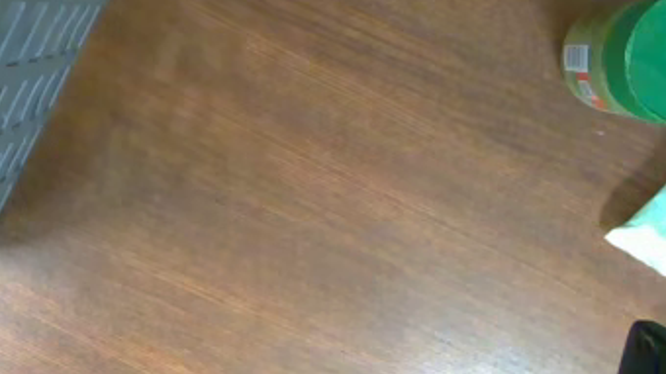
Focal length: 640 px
<question>Tell me the distance between the camera and the spot at pixel (578, 224).</question>
<answer>roughly 0.408 meters</answer>
<question>Compute the depth of the spot at pixel (484, 369) in camera coordinates.</question>
<answer>roughly 0.427 meters</answer>
<question>The spot at pixel (510, 263) is how far from the camera?</question>
<answer>roughly 0.412 meters</answer>
<question>Report the depth value at the spot at pixel (582, 16).</question>
<answer>roughly 0.380 meters</answer>
